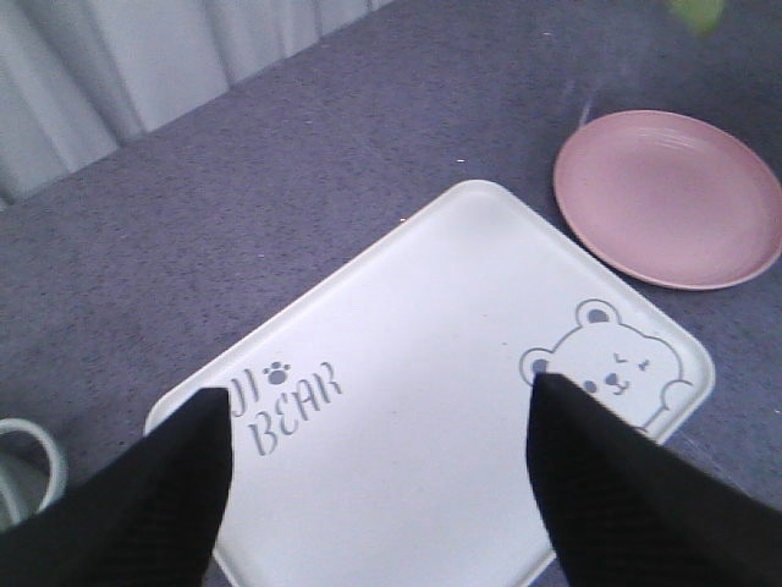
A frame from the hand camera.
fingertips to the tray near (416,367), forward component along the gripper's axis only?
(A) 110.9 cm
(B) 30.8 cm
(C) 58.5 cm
(B) 30.8 cm
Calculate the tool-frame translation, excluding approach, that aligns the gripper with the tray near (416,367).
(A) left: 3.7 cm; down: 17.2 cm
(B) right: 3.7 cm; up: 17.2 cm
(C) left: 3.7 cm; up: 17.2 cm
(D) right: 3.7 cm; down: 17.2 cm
(D) right: 3.7 cm; down: 17.2 cm
